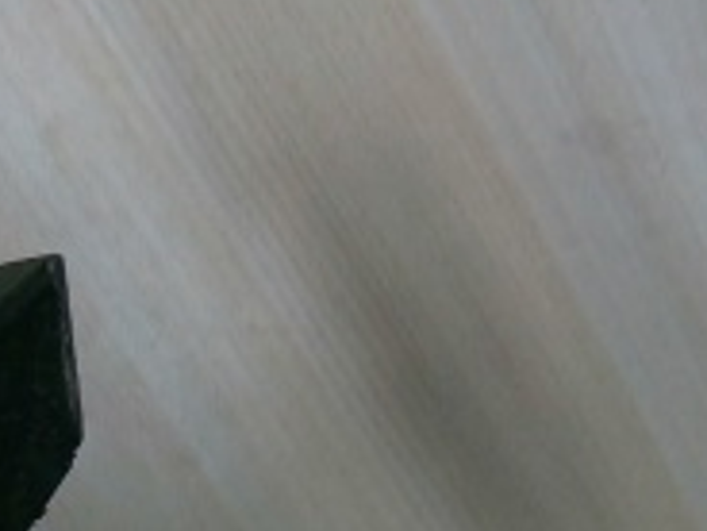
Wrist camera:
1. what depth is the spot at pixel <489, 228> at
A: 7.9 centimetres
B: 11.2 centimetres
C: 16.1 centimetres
C: 16.1 centimetres
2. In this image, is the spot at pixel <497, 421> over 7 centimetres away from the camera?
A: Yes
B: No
A: Yes
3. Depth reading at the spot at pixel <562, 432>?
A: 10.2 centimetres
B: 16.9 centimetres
B: 16.9 centimetres
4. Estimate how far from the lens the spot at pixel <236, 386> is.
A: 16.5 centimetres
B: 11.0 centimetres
A: 16.5 centimetres
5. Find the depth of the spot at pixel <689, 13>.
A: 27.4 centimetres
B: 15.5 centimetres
B: 15.5 centimetres
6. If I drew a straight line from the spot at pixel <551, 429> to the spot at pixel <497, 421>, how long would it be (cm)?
1.1 centimetres.
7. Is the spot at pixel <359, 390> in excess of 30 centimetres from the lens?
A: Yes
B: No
B: No
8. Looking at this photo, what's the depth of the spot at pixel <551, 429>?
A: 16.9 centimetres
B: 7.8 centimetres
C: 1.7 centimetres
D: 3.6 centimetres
A: 16.9 centimetres
